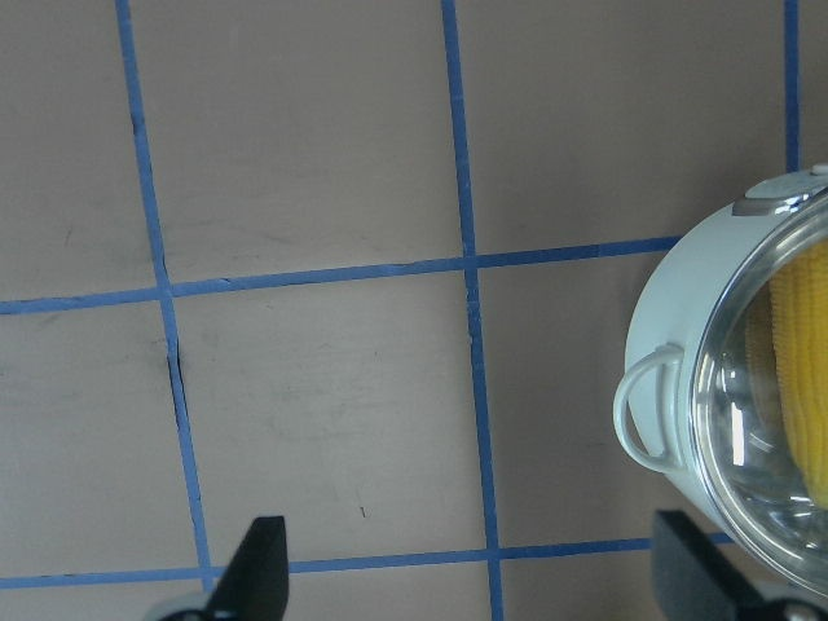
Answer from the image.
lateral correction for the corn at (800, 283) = right
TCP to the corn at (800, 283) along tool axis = 21 cm
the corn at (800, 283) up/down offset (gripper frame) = 5 cm up
